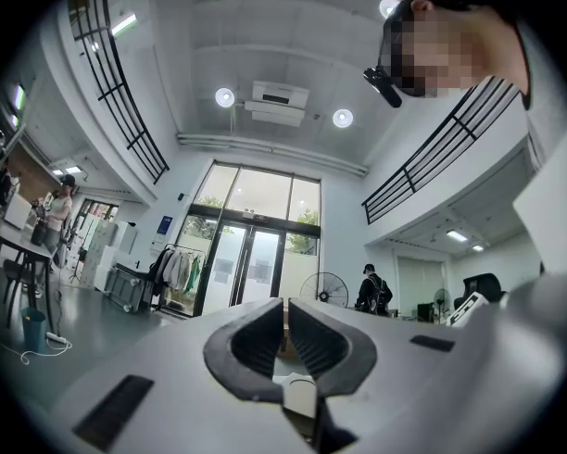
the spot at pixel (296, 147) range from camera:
3.740 meters
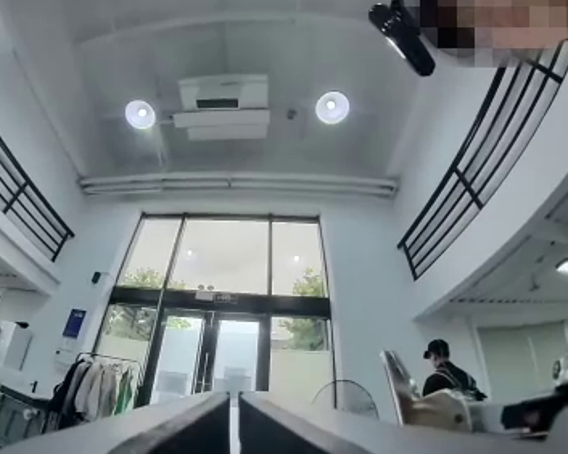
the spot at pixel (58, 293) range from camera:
2.773 meters
